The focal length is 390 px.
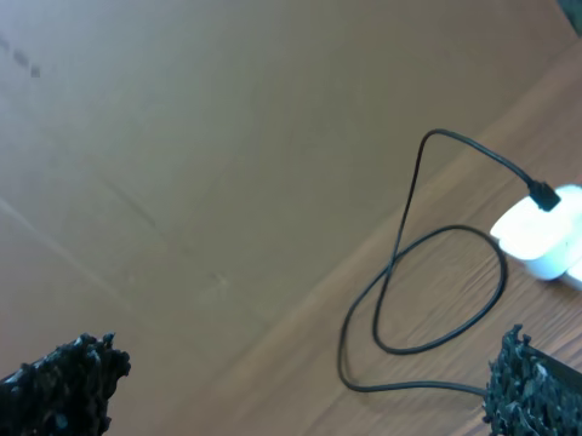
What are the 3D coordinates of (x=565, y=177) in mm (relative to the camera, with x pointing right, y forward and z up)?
(276, 381, 41)

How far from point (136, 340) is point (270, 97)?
0.458m

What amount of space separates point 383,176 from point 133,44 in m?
0.412

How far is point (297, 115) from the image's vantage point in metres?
0.590

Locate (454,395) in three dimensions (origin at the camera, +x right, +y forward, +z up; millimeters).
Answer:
(128, 300, -139)

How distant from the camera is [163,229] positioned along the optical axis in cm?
62.7

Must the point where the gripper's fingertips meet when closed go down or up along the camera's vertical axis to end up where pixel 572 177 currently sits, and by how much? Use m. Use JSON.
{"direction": "up", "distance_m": 0.074}

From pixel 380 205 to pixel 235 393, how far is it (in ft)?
1.190

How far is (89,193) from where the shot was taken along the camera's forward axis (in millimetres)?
610

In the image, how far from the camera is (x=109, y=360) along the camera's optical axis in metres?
0.096

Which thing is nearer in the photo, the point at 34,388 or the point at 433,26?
the point at 34,388

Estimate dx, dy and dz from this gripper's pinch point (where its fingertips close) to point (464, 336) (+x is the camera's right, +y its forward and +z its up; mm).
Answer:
(148, 241, -69)

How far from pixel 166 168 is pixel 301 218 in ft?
0.722

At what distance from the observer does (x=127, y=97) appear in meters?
0.576

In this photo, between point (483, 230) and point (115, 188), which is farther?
point (115, 188)

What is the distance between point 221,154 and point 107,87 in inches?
7.27

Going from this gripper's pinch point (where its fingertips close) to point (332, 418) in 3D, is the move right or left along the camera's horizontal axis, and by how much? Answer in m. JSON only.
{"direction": "right", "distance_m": 0.038}

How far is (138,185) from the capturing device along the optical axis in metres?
0.609

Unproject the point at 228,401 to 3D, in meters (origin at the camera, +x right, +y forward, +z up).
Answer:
(-0.092, 0.586, -0.272)

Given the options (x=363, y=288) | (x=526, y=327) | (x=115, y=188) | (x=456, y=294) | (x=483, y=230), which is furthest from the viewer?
(x=115, y=188)

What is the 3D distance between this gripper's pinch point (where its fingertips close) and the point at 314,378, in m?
0.400

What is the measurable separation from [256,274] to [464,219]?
0.337 m

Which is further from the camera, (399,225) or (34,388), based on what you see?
(399,225)

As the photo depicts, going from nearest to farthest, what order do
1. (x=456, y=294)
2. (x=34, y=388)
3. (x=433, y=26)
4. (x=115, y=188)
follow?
(x=34, y=388), (x=456, y=294), (x=433, y=26), (x=115, y=188)

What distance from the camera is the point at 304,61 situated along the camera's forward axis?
1.869 feet

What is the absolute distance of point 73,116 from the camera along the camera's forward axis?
1.905 feet

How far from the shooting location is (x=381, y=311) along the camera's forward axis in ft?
1.492
